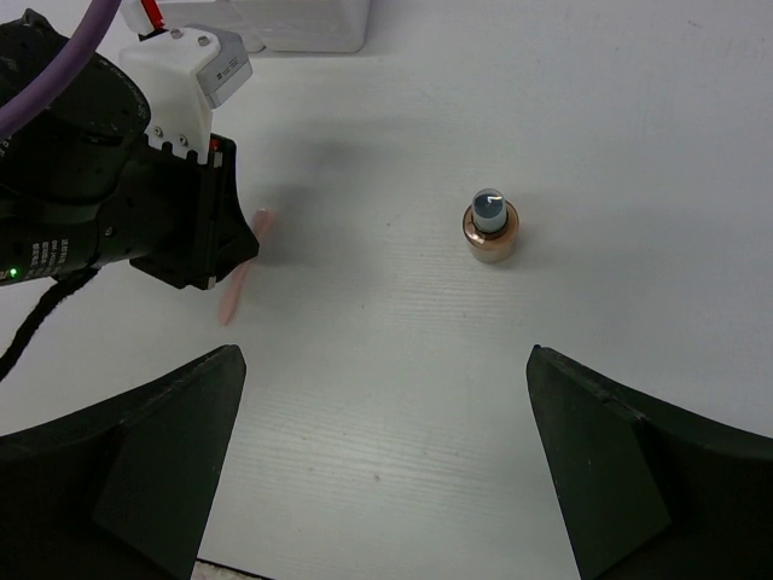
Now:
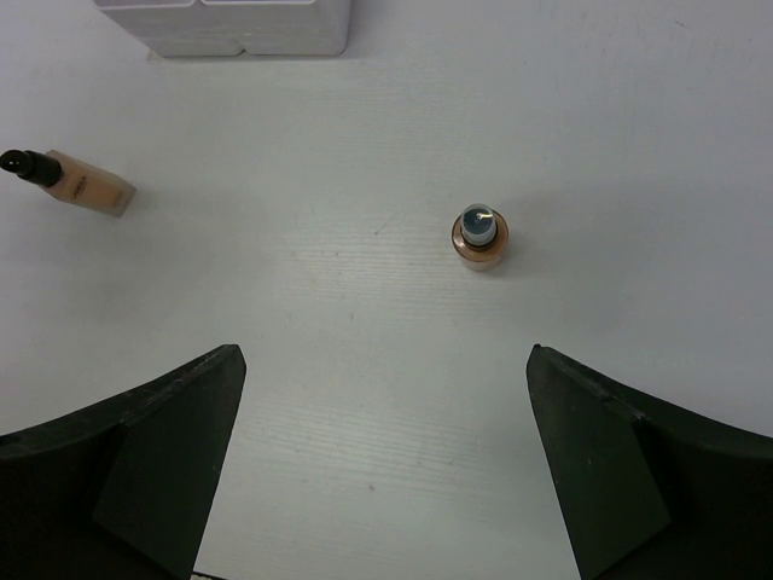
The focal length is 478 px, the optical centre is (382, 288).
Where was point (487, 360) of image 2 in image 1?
[495, 352]
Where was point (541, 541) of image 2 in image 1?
[547, 537]
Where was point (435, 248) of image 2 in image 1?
[446, 240]
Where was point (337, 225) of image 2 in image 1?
[350, 216]
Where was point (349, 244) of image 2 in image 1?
[361, 235]
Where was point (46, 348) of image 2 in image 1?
[62, 333]
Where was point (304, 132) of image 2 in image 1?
[321, 126]
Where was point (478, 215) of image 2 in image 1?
[489, 199]
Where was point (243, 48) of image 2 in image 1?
[264, 45]
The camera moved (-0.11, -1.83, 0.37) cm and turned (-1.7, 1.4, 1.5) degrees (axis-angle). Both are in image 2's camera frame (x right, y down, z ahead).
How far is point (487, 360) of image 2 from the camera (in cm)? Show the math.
In image 1: (495, 352)
Lens distortion: small
With the camera's turn undone = (495, 352) rotated by (1.7, -1.4, -1.5) degrees = (484, 335)
Disparity in y = 335 − 360 = -25 px
Pixels from centre = 335 − 288 = 47 px
Depth = (focal length × move down − pixels from centre × move ahead) / disparity = (478 × (-1.83) − 47 × 0.37) / (-25) = (-874.74 − 17.39) / (-25) = -892.13 / (-25) = 35.7 cm
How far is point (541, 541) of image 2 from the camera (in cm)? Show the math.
In image 1: (547, 537)
Lens distortion: small
With the camera's turn undone = (547, 537) rotated by (1.7, -1.4, -1.5) degrees = (538, 513)
Disparity in y = 513 − 541 = -28 px
Pixels from centre = 513 − 288 = 225 px
Depth = (focal length × move down − pixels from centre × move ahead) / disparity = (478 × (-1.83) − 225 × 0.37) / (-28) = (-874.74 − 83.25) / (-28) = -957.99 / (-28) = 34.2 cm
